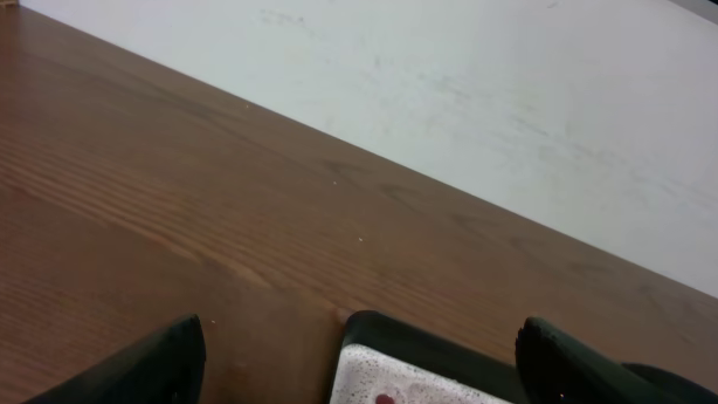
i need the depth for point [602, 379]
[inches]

2.5 inches

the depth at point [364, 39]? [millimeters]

524 millimeters

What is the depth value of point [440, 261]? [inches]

17.2 inches

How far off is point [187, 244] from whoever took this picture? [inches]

12.4 inches

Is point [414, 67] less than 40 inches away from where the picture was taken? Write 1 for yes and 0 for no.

1

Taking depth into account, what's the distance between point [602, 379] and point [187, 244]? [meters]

0.312 meters

